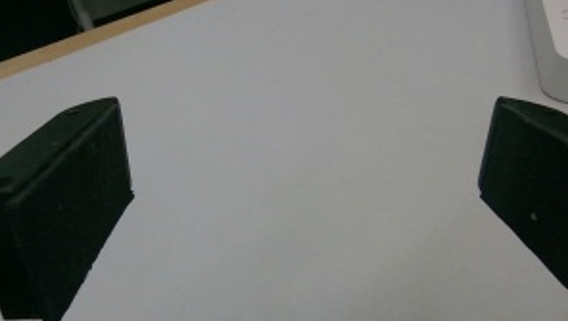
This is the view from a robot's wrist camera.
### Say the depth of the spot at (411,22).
Roughly 40.1 cm.

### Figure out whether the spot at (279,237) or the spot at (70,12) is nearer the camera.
The spot at (279,237) is closest.

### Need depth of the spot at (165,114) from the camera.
Its depth is about 31.6 cm.

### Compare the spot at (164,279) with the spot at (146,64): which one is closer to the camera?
the spot at (164,279)

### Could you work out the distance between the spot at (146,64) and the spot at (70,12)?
They're about 124.6 cm apart.

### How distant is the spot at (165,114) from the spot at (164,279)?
My estimate is 15.0 cm.

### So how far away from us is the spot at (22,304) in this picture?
Somewhere near 6.9 cm.

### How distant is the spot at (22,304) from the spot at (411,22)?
40.5 cm

